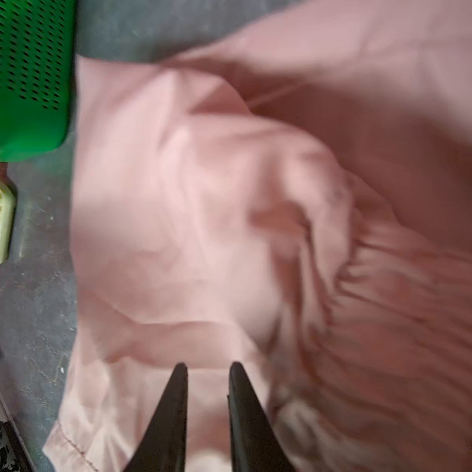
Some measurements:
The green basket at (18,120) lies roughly 0.322 m from the fingertips.
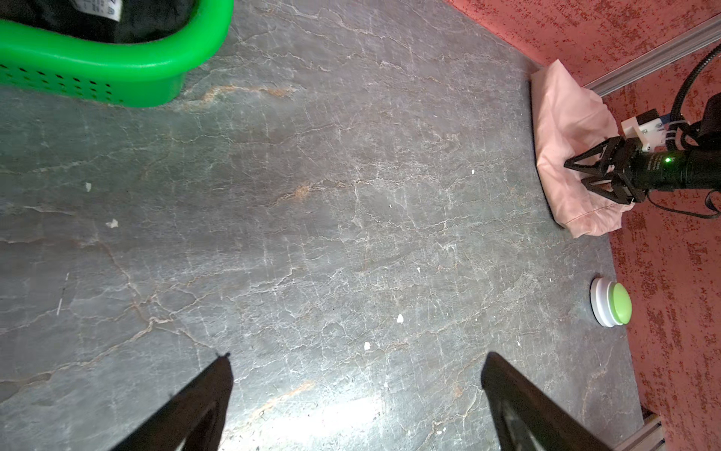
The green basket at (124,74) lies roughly 0.169 m from the fingertips.
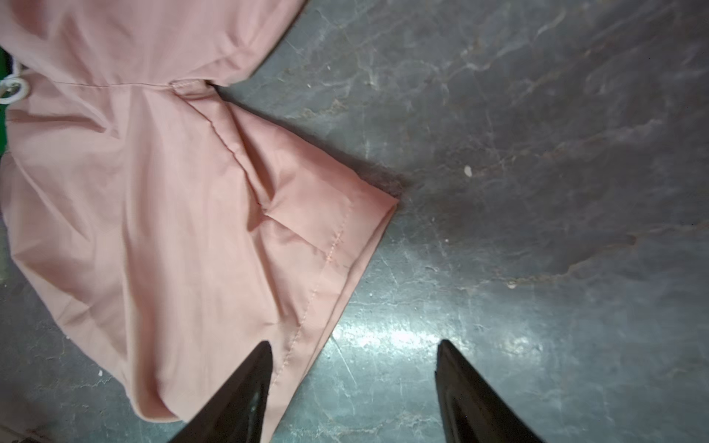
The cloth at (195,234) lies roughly 0.172 m from the fingertips.
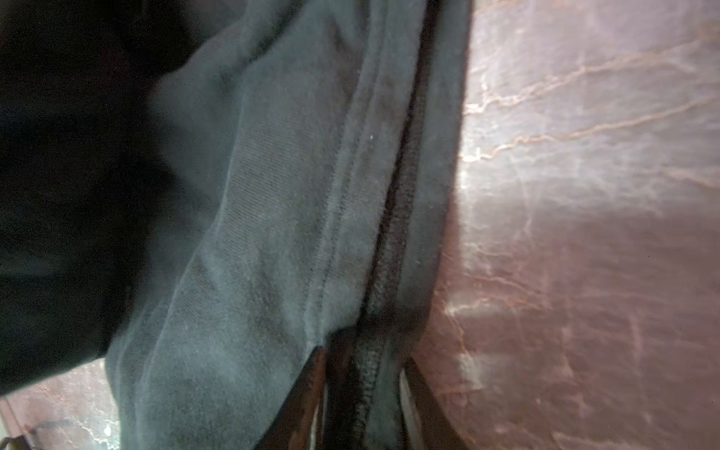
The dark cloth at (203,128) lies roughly 0.115 m from the fingertips.
